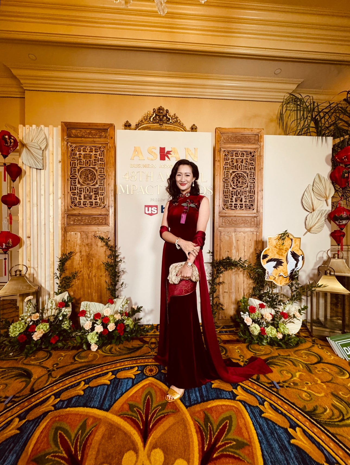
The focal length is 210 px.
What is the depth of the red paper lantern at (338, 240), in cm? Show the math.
Edges: (330, 233), (343, 249)
Physical size ≈ 30.9 cm
Size in pixels = √((343 − 330)² + (249 − 233)²) = 21 px
Distance from the camera = focal length × physical size ÷ size in pixels = 210 × 30.9 ÷ 21 = 309.0 cm
